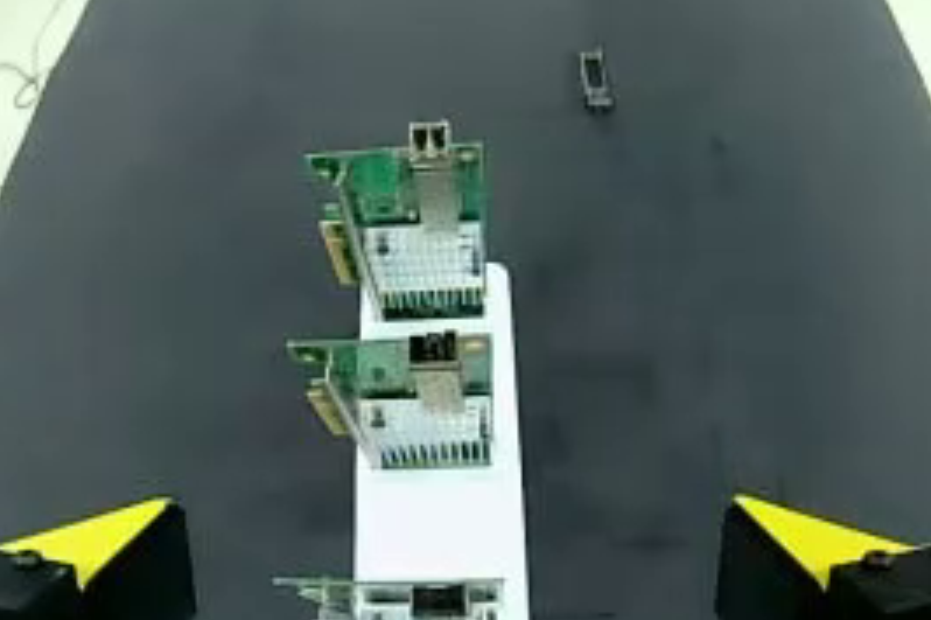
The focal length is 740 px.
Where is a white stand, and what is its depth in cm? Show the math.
Location: (432, 523)
Endpoints: (358, 485), (519, 485)
Apparent size = 519 - 358 = 161 px
Actual size ≈ 7.7 cm
Depth = focal length · actual size / apparent size = 740 · 7.7 / 161 = 35.4 cm
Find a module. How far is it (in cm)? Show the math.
Location: (400, 225)
Endpoints: (323, 220), (484, 220)
Apparent size = 484 - 323 = 161 px
Actual size ≈ 6.5 cm
Depth = focal length · actual size / apparent size = 740 · 6.5 / 161 = 29.9 cm
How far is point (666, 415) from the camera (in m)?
0.36
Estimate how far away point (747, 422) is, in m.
0.35
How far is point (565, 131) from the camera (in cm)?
45.8
